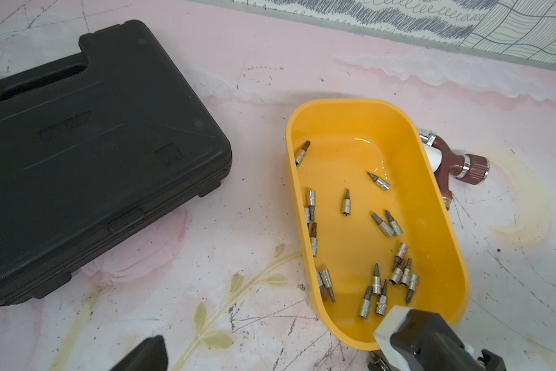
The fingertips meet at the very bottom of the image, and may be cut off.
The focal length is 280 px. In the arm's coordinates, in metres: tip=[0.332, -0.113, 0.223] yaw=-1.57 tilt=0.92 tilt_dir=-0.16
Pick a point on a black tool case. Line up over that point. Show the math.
Black tool case: at (53, 157)
Spot straight below the gripper: (255, 339)
Offset right in the image ≈ -0.182 m
Offset up in the image ≈ 0.133 m
Image right, in the arm's axes = (cos(yaw), sin(yaw)) = (cos(-1.57), sin(-1.57)) = (0.001, -1.000)
Image up, in the arm's axes = (-sin(yaw), cos(yaw)) = (1.000, 0.001)
Move = offset right · image right + offset up · image up = -0.182 · (0.001, -1.000) + 0.133 · (1.000, 0.001) = (0.133, 0.182) m
Target = tip + move = (0.332, -0.113) + (0.133, 0.182) = (0.465, 0.069) m
Distance to move = √(0.133² + 0.182²) = 0.225 m
Lined up already (within 0.02 m)? 0.225 ≥ 0.02, so no
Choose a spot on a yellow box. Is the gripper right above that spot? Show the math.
Yellow box: at (363, 137)
Spot straight below the gripper: (255, 339)
Offset right in the image ≈ 0.133 m
Offset up in the image ≈ 0.232 m
Image right, in the arm's axes = (cos(yaw), sin(yaw)) = (cos(-1.57), sin(-1.57)) = (0.001, -1.000)
Image up, in the arm's axes = (-sin(yaw), cos(yaw)) = (1.000, 0.001)
Move = offset right · image right + offset up · image up = 0.133 · (0.001, -1.000) + 0.232 · (1.000, 0.001) = (0.232, -0.133) m
Target = tip + move = (0.332, -0.113) + (0.232, -0.133) = (0.564, -0.246) m
Distance to move = √(0.232² + (-0.133)²) = 0.267 m
Lined up (within 0.02 m)? 0.267 ≥ 0.02, so no
